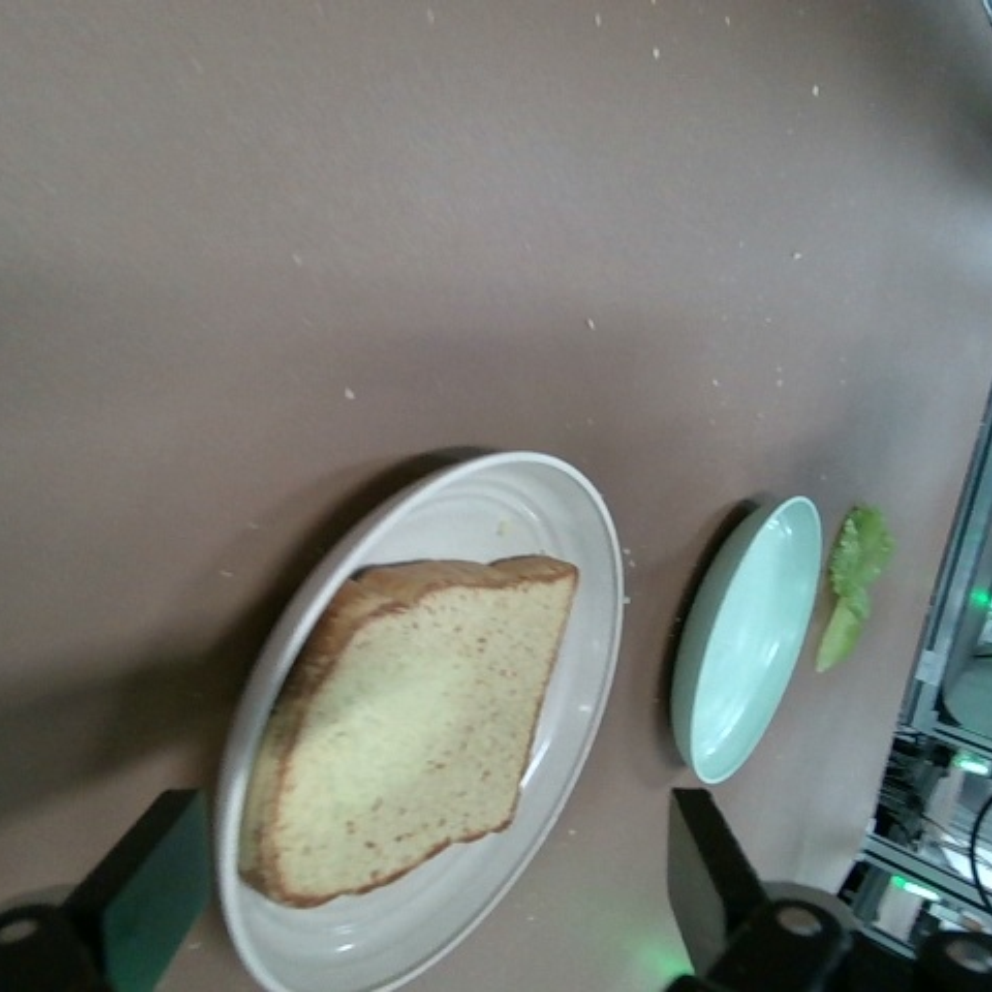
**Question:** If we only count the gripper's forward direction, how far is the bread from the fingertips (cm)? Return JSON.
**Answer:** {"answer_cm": 9.7}

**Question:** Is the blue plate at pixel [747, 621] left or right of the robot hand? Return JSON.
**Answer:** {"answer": "right"}

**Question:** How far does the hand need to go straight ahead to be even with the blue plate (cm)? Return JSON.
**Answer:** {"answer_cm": 39.2}

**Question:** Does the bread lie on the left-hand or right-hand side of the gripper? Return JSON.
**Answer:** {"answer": "left"}

